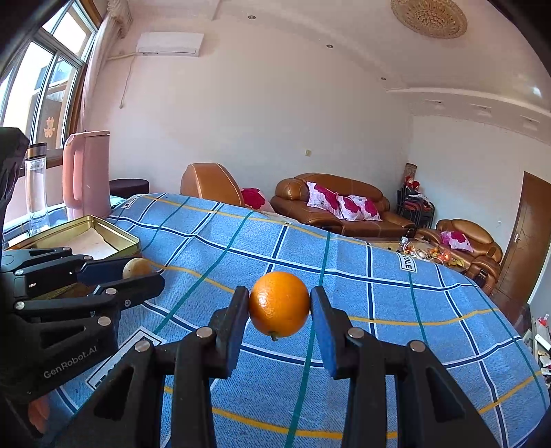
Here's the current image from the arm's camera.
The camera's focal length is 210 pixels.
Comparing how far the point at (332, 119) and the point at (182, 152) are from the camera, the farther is the point at (332, 119).
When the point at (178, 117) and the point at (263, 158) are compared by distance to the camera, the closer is the point at (178, 117).
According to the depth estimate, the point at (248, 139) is 2.4 metres from the camera.
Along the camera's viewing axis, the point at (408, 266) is 0.3 metres out.
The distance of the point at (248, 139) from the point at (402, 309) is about 2.6 metres.
